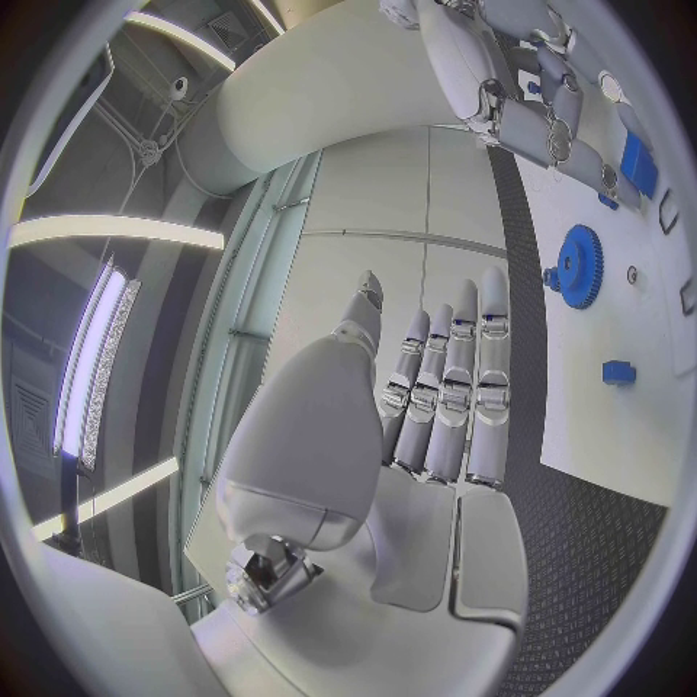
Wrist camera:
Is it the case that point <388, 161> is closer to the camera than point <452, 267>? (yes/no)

no

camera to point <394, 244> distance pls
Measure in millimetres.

1042

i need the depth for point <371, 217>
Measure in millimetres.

1124

